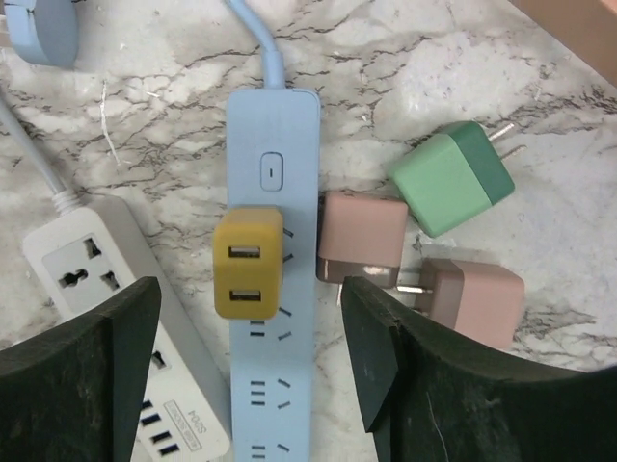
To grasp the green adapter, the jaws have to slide right.
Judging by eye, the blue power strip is 0.225 m from the camera.
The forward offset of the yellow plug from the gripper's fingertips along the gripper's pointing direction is 0.014 m.
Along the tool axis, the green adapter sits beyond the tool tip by 0.062 m.
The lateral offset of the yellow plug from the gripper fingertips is 0.002 m left.
